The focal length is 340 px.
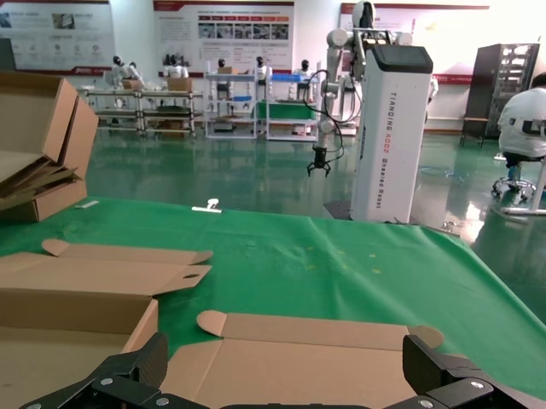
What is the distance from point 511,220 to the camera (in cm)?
255.5

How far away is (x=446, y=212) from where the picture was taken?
2.635 m

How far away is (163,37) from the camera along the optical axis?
17.972ft

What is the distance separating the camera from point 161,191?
300.6 centimetres

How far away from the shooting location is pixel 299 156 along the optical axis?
4.541 m

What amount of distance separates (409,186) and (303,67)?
4400mm

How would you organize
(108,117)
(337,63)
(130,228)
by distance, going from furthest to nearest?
(108,117)
(337,63)
(130,228)

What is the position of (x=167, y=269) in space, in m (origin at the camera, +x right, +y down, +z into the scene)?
(-0.171, 0.102, 0.532)

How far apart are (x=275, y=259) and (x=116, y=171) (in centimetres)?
337.8

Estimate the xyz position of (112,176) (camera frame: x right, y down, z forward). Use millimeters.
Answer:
(-1631, -294, 3341)

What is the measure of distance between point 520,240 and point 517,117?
1.115 metres

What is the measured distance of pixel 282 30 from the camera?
17.525 ft

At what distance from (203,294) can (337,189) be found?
110.97 inches

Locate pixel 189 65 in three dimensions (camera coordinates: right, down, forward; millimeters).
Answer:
(-1434, -2386, 5626)

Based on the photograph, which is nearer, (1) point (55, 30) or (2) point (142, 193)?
(2) point (142, 193)

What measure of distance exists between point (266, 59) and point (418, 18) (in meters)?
2.393

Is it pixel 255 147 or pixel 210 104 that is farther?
pixel 210 104

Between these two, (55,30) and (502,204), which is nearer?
(502,204)

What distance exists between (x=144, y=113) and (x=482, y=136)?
17.262 ft

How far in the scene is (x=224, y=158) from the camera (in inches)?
166.02

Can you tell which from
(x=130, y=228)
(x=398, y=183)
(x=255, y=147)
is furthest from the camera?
(x=255, y=147)

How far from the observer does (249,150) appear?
15.615ft

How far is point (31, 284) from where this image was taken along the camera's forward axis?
426 mm
